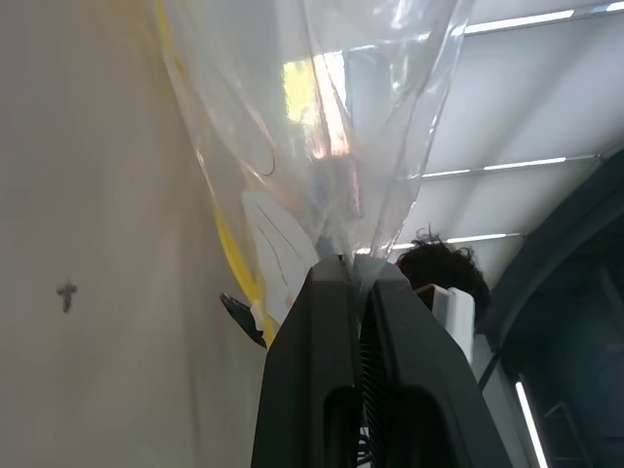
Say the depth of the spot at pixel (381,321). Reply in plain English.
70 millimetres or so.
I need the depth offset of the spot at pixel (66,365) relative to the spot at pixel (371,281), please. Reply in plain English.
Roughly 34 millimetres.
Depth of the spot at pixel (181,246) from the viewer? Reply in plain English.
Estimated at 197 millimetres.
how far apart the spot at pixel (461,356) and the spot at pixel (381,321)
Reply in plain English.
Close to 15 millimetres.
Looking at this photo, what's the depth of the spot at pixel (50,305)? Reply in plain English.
Somewhere near 112 millimetres.
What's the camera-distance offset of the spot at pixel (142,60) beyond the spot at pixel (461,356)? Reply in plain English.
110 millimetres, approximately.
